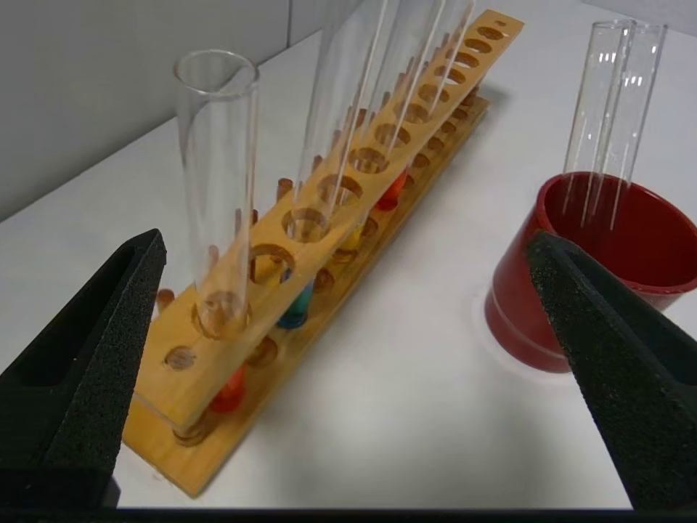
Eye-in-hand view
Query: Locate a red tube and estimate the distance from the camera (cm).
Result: (x=217, y=181), 11.2 cm
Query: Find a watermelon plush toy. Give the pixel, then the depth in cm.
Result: No watermelon plush toy in view.
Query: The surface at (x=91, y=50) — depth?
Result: 29.7 cm.
